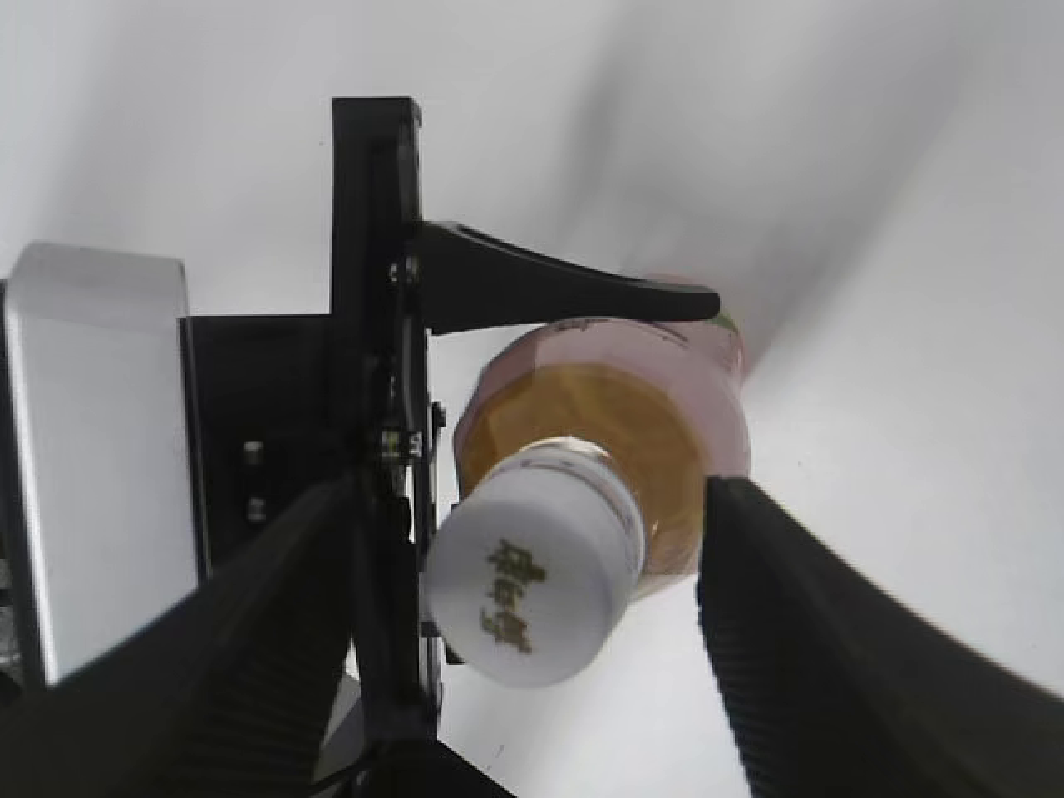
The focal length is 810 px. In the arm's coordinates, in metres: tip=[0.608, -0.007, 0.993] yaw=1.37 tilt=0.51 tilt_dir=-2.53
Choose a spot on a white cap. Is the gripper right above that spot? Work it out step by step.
White cap: at (534, 566)
Where the gripper would land: (527, 539)
Offset right in the picture: about 0.007 m
Offset up in the picture: about 0.001 m
Picture right, in the arm's axes = (cos(yaw), sin(yaw)) = (cos(1.37), sin(1.37)) = (0.199, 0.980)
Picture up, in the arm's axes = (-sin(yaw), cos(yaw)) = (-0.980, 0.199)
Move = offset right * picture right + offset up * picture up = 0.007 * (0.199, 0.980) + 0.001 * (-0.980, 0.199) = (0.000, 0.007) m
Goal = tip + move = (0.608, -0.007) + (0.000, 0.007) = (0.608, 0.000) m
Distance to move = sqrt(0.000^2 + 0.007^2) = 0.007 m
Lined up (within 0.02 m)? 0.007 < 0.02, so yes
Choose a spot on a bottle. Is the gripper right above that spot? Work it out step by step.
Bottle: at (592, 433)
Where the gripper would land: (527, 539)
Offset right in the picture: about 0.002 m
Offset up in the picture: about 0.012 m
Picture right, in the arm's axes = (cos(yaw), sin(yaw)) = (cos(1.37), sin(1.37)) = (0.199, 0.980)
Picture up, in the arm's axes = (-sin(yaw), cos(yaw)) = (-0.980, 0.199)
Move = offset right * picture right + offset up * picture up = 0.002 * (0.199, 0.980) + 0.012 * (-0.980, 0.199) = (-0.011, 0.004) m
Goal = tip + move = (0.608, -0.007) + (-0.011, 0.004) = (0.597, -0.003) m
Distance to move = sqrt((-0.011)^2 + 0.004^2) = 0.012 m
Lined up (within 0.02 m)? 0.012 < 0.02, so yes
